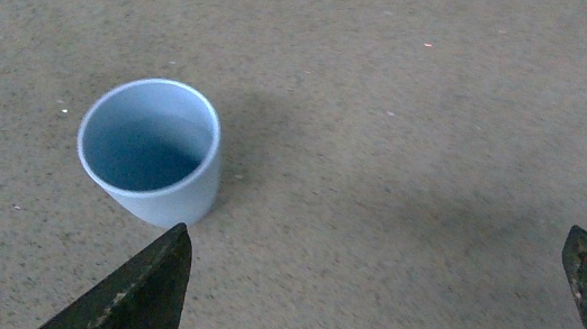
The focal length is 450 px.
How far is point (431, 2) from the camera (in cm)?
50.4
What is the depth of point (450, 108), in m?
0.43
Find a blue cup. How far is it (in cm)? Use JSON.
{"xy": [148, 137], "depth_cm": 30.6}
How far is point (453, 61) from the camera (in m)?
0.46
